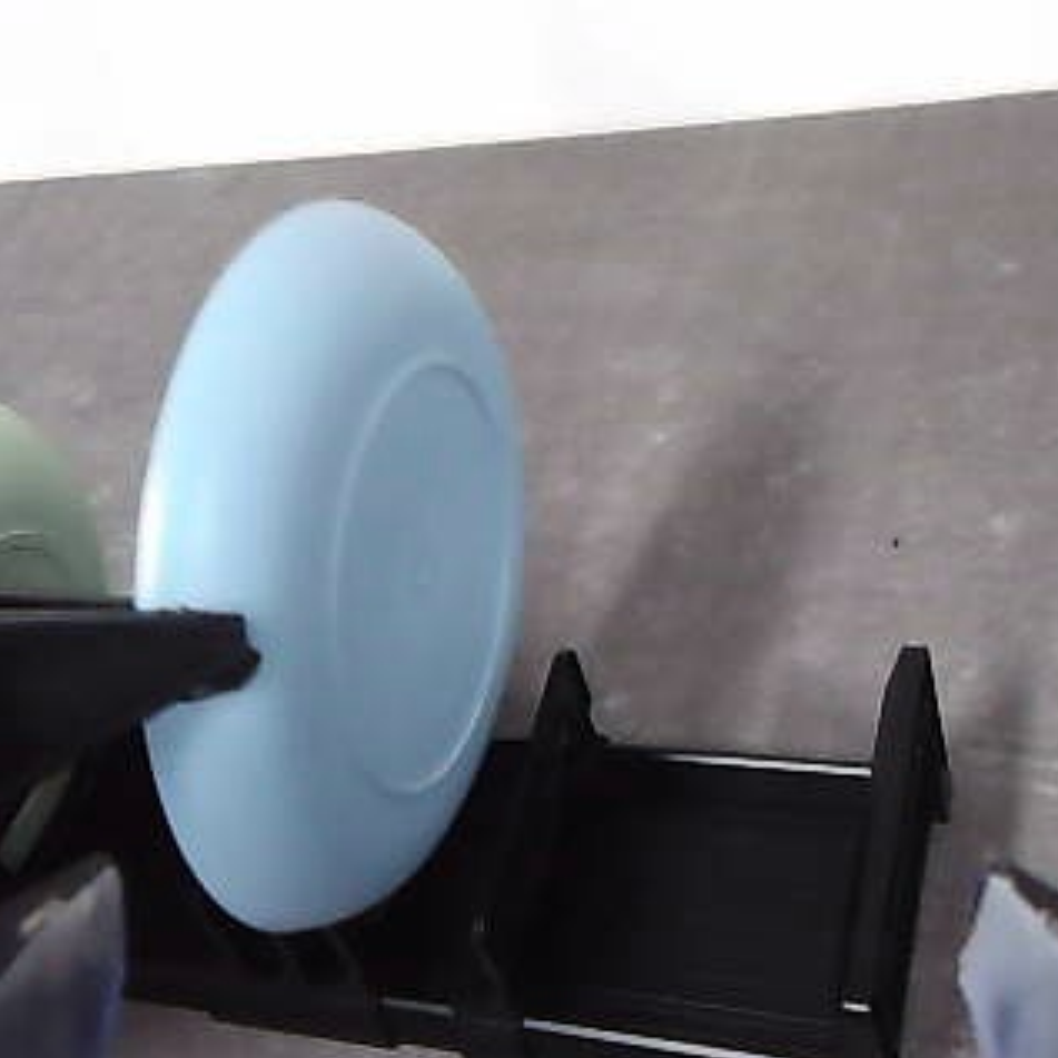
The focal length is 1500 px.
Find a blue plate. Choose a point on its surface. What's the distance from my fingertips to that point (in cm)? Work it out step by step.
Where the fingertips would meet: at (548, 896), depth ~ 13.4 cm
Blue plate: at (342, 612), depth ~ 37.9 cm
Ahead = object depth - fingertip depth = 37.9 - 13.4 = 24.5 cm
Right of the fingertips ~ -5.2 cm
Down from the fingertips ~ -2.4 cm
Distance = sqrt(ahead**2 + right**2 + down**2) = sqrt(24.5**2 + (-5.2)**2 + (-2.4)**2) = 25.2 cm
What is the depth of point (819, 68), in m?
0.76
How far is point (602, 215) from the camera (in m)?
0.77
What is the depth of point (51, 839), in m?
0.56
